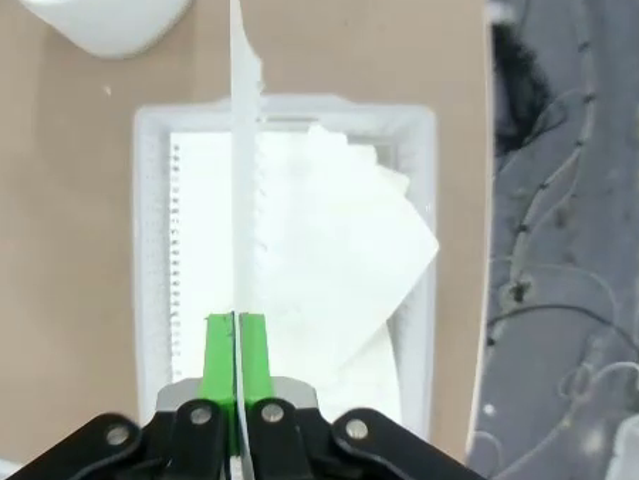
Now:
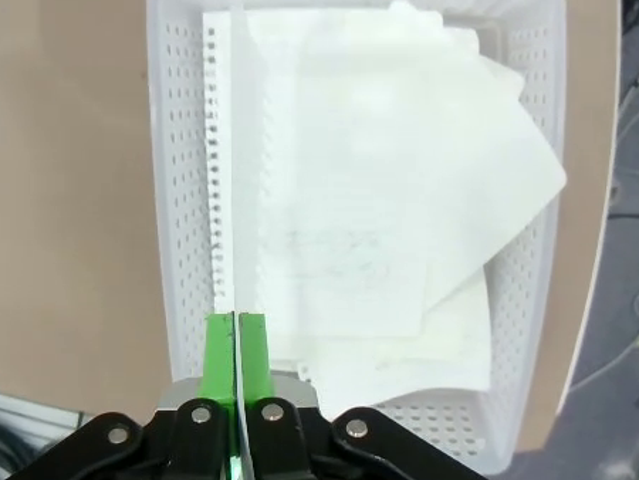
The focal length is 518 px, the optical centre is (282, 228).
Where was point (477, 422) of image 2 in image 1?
hidden
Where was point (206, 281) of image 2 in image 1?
[166, 344]
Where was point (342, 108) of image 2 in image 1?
[273, 207]
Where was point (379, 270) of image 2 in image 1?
[304, 333]
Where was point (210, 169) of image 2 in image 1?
[172, 253]
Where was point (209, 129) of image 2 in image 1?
[172, 221]
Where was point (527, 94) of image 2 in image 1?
[411, 191]
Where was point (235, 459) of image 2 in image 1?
moved
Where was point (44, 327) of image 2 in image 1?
[22, 389]
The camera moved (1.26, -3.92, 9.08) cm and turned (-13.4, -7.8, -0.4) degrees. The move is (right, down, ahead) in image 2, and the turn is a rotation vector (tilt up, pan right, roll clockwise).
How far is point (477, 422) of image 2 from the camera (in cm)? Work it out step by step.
Match in image 1: hidden, so can't triangulate
Estimated depth ≈ 32.1 cm
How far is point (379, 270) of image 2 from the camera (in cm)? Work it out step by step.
Match in image 1: (304, 333)
Lens distortion: small
Without the rotation = (304, 333) rotated by (13.4, 7.8, 0.4) degrees = (374, 211)
Disparity in y = 211 - 270 = -59 px
Pixels from centre = 211 - 228 = -17 px
Depth = (focal length * move down - pixels from centre * move ahead) / disparity = (518 * (-3.92) - (-17) * 9.08) / (-59) = (-2030.56 - (-154.36)) / (-59) = -1876.2 / (-59) = 31.8 cm
